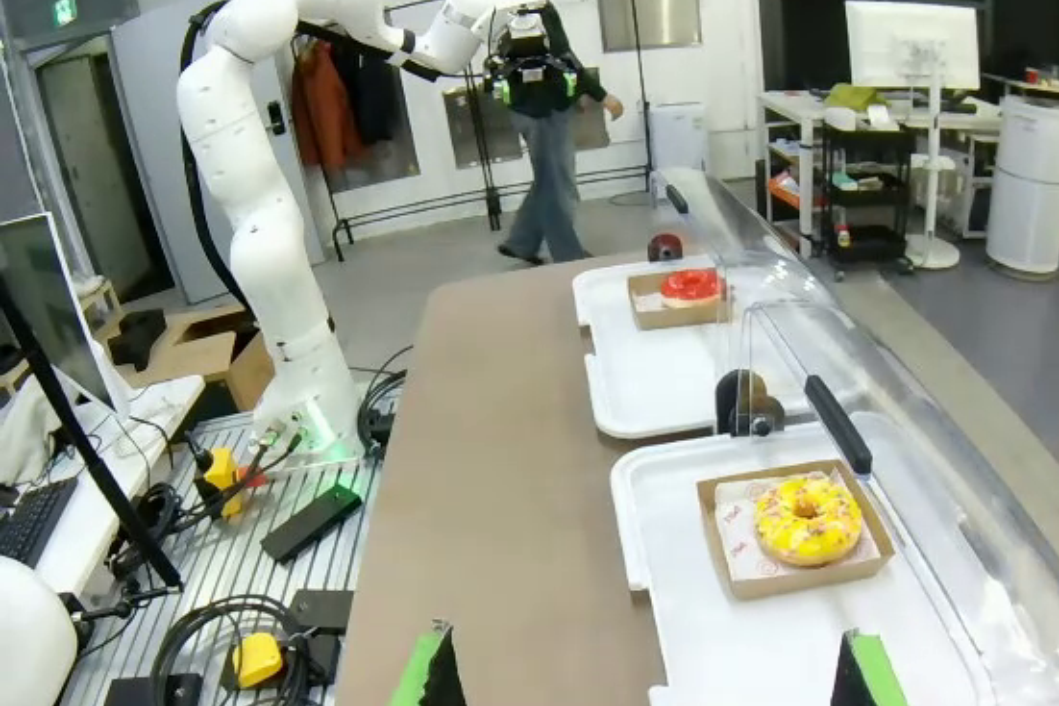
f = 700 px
Is the yellow donut more than 6 centimetres wide, edge to edge?
[A] Yes
[B] No
[A]
What's the z-distance of the yellow donut from the camera?
[A] 57 centimetres
[B] 81 centimetres
[C] 115 centimetres
[D] 164 centimetres
[A]
